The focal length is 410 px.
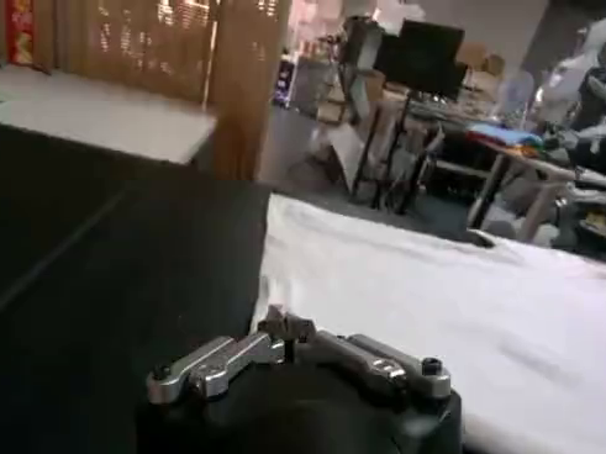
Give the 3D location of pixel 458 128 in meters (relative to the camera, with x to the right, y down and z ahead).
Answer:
(0.801, -0.509, 2.196)

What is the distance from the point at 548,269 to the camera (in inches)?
25.14

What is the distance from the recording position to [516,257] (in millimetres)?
650

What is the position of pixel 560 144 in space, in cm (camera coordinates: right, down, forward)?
(162.0, -51.8, 272.4)

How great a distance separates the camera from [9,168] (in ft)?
1.620

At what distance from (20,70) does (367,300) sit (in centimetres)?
110.6

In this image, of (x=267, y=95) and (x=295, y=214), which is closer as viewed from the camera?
(x=295, y=214)

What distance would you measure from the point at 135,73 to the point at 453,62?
1.667 metres

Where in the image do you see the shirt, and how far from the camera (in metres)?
(465, 309), 0.472 metres

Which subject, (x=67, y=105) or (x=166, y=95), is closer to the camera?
(x=67, y=105)

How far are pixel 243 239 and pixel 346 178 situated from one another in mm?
3062

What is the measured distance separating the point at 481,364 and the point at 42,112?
829 millimetres

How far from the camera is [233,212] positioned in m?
0.547

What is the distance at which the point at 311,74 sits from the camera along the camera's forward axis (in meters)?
6.574

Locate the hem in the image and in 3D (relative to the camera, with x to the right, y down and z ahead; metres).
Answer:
(270, 265), at (-0.036, 0.043, 0.447)

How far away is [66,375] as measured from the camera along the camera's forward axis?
0.251 meters

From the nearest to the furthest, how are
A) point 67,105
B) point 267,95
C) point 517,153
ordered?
1. point 67,105
2. point 267,95
3. point 517,153

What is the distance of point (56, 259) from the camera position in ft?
1.163

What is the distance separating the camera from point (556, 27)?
657.6 centimetres
